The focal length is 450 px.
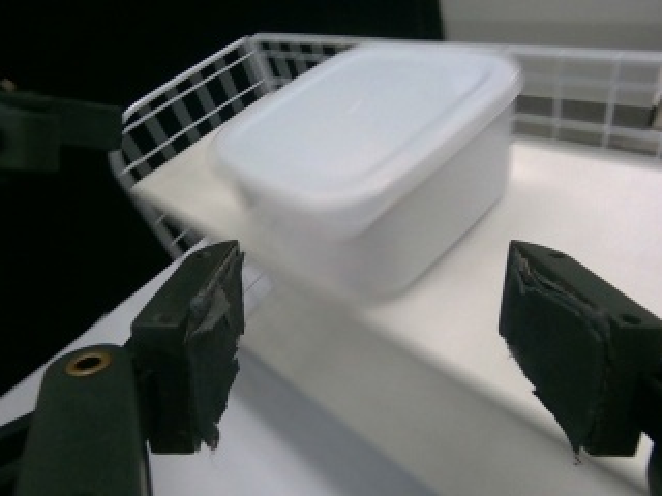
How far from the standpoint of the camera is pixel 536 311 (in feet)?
0.273

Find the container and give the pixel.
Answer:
(383, 145)

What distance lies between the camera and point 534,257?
0.087 meters

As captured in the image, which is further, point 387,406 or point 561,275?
point 387,406

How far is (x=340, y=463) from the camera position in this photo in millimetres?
357

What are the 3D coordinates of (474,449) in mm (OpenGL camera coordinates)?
(104, -146, -324)

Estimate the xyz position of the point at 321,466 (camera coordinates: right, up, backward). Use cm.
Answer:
(-0.7, -17.5, -36.0)

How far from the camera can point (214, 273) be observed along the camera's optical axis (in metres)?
0.088

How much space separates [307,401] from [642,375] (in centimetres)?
36.5

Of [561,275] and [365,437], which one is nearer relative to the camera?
[561,275]

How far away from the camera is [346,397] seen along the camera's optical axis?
38.0 centimetres

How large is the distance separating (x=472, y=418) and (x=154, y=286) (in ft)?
1.380

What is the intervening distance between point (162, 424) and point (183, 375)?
1.0 centimetres

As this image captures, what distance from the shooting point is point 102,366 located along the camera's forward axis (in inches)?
2.66

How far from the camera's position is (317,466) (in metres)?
0.361

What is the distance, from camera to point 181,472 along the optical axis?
38.8 centimetres

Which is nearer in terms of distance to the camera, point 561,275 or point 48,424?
point 48,424
